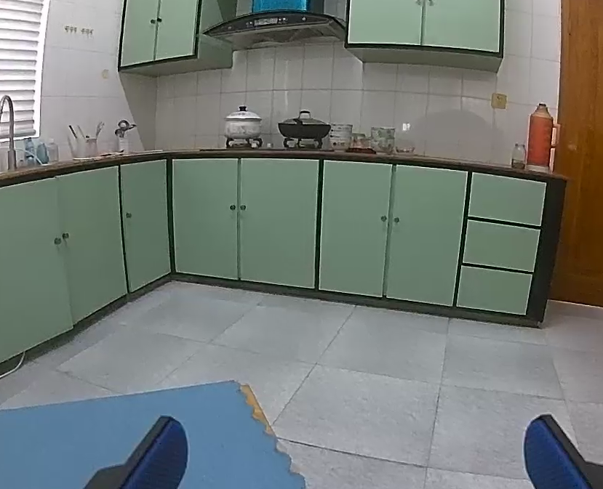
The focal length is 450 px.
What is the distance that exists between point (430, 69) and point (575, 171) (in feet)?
3.463

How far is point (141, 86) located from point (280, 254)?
167.7 cm

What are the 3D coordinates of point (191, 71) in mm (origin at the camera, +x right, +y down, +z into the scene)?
(-803, -1246, 2975)

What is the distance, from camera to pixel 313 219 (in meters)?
2.307

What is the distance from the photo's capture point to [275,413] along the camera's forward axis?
4.487ft

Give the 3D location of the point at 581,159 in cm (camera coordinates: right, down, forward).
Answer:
(163.1, -56.1, 225.1)

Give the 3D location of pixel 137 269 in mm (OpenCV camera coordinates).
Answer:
(-914, 120, 2362)

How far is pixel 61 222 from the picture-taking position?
5.892 feet

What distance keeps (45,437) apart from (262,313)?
1740 mm

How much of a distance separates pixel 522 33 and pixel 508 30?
0.090 m

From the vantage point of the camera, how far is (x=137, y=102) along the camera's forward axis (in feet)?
9.588

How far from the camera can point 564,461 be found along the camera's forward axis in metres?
0.088

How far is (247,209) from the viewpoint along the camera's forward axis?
7.972ft

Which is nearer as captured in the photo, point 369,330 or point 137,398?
point 137,398

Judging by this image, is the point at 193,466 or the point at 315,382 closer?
the point at 193,466

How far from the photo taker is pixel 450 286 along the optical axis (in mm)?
2125

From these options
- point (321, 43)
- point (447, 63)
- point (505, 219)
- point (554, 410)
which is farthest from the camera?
point (321, 43)

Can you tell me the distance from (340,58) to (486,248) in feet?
4.865

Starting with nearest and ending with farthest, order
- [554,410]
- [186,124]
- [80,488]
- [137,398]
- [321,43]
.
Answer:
[80,488] → [137,398] → [554,410] → [321,43] → [186,124]

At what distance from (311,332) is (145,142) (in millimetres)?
1964

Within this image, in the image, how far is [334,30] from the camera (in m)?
2.345

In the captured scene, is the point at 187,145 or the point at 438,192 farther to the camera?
the point at 187,145

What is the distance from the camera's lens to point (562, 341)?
1858 millimetres
